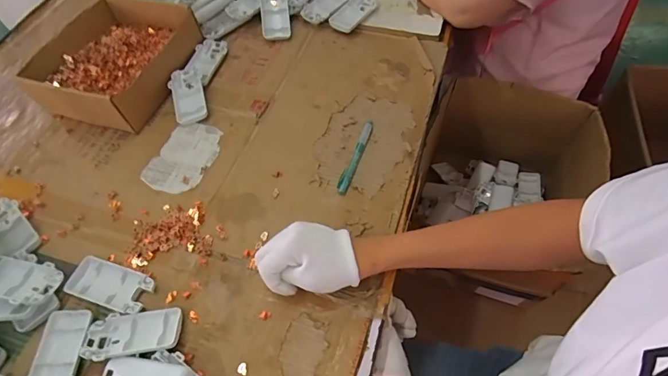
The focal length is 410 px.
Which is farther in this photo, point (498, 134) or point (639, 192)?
point (498, 134)

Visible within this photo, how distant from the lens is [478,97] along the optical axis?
80.0 cm

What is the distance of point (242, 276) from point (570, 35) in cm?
70.7

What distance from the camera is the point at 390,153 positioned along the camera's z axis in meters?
0.57

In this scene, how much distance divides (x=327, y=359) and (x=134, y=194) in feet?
1.07

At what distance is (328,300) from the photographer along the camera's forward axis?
1.489ft

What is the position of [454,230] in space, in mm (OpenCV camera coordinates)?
(128, 46, 437)

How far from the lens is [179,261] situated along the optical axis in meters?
0.49

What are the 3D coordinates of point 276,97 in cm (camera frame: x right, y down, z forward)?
(-8.4, -13.5, 62.0)

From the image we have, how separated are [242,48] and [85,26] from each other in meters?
0.24

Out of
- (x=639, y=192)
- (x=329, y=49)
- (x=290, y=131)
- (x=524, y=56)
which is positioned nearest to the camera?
(x=639, y=192)

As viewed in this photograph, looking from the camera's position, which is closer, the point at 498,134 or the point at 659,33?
the point at 498,134

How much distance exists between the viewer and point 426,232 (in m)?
0.45

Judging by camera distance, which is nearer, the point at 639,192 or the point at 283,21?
the point at 639,192

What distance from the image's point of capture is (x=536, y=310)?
784mm

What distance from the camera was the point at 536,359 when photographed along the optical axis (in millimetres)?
481

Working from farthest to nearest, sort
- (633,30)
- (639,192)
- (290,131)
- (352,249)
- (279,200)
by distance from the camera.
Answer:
(633,30), (290,131), (279,200), (352,249), (639,192)

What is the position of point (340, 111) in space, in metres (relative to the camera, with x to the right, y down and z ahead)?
(0.009, -0.110, 0.605)

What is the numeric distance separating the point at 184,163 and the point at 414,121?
32.3cm

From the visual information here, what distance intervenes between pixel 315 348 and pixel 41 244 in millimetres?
356

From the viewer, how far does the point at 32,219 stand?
1.757ft

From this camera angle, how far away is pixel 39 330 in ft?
1.51

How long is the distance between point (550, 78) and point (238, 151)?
635mm
